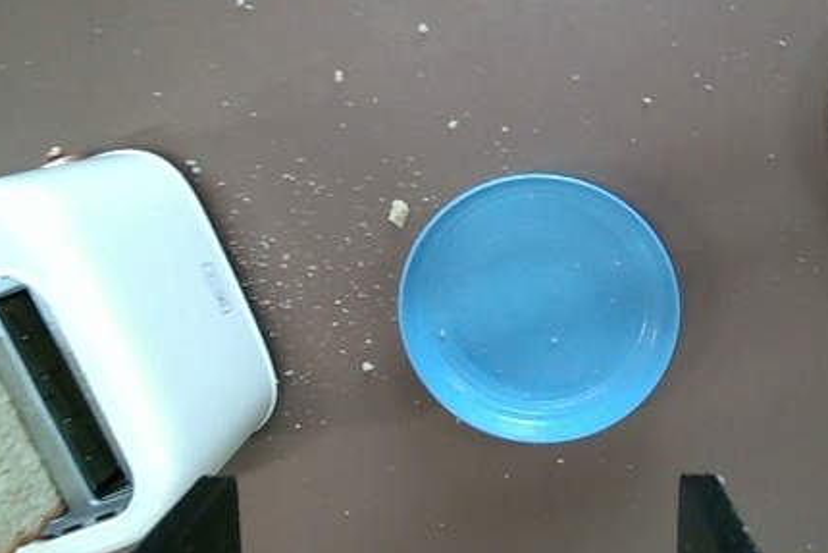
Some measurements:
- The blue plate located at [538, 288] and the toaster, which one is more close to the robot fingers?
- the toaster
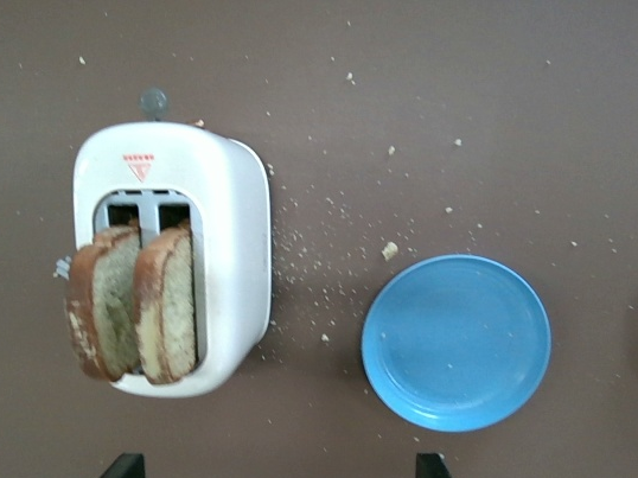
- The blue plate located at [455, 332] and the slice located at [100, 285], which one is more close to the robot fingers?
- the slice
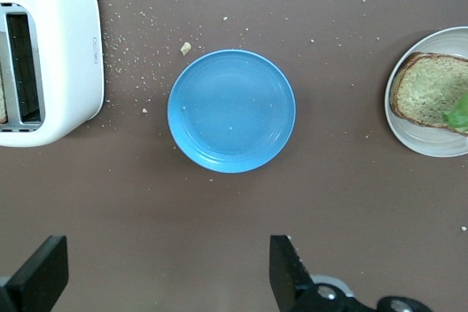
- The toaster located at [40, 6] and the blue plate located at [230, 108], which one is more close to the robot fingers?
- the toaster
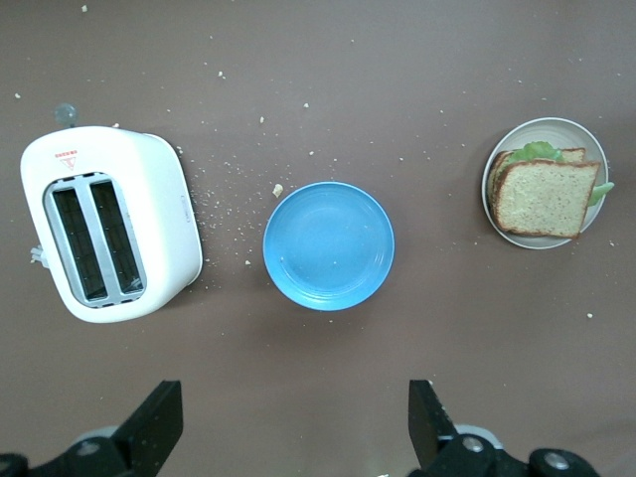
- The white toaster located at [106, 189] and the blue plate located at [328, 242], which one is more close to the robot fingers?
- the white toaster
